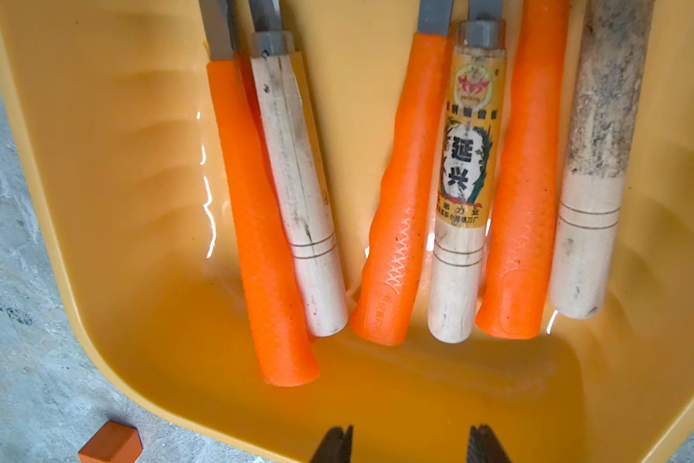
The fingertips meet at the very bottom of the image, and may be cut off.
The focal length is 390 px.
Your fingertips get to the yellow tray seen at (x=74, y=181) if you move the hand 0.129 m left, 0.034 m up and 0.080 m forward.
